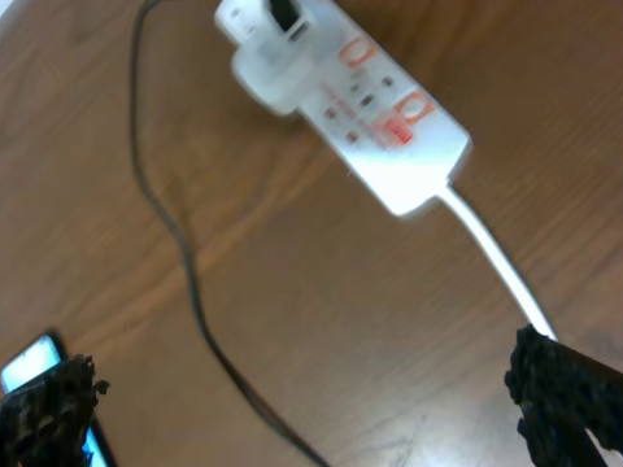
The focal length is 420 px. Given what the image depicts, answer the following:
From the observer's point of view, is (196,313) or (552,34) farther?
(196,313)

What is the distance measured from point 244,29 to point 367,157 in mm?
132

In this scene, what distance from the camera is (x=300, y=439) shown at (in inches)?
11.80

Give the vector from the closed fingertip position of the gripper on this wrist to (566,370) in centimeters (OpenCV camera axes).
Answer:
(5.2, -1.0, -1.7)

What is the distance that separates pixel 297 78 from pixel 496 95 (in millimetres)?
131

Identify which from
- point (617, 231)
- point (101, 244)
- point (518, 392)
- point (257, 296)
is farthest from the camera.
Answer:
point (101, 244)

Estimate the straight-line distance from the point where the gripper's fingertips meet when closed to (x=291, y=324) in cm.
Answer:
21.6

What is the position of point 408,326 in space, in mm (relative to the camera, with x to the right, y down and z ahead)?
(64, 62, 287)

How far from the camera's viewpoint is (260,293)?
0.32 metres

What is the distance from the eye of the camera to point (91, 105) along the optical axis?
375mm

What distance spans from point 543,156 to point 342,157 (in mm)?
127

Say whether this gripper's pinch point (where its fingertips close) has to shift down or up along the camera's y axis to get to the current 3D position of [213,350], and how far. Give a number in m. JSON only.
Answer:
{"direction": "down", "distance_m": 0.057}

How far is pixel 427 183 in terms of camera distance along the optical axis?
0.867ft

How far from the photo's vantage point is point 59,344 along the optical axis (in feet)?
1.19

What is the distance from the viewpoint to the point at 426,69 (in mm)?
296

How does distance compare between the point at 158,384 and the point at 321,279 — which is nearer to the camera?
the point at 321,279

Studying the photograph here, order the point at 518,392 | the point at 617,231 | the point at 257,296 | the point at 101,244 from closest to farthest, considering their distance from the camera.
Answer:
the point at 518,392
the point at 617,231
the point at 257,296
the point at 101,244

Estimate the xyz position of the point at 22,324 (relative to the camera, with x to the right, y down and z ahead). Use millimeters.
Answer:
(-272, 86, 377)

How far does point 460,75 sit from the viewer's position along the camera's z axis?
29.0 centimetres

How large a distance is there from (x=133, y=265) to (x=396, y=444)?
246 mm

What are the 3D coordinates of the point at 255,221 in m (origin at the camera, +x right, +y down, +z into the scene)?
(-0.044, -0.010, 0.323)

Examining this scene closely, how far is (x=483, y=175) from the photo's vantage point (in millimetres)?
282

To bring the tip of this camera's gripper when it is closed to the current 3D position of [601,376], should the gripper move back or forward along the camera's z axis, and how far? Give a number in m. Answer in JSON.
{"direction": "back", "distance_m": 0.021}

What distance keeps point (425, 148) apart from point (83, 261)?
30.1 centimetres

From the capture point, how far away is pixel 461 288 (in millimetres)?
280
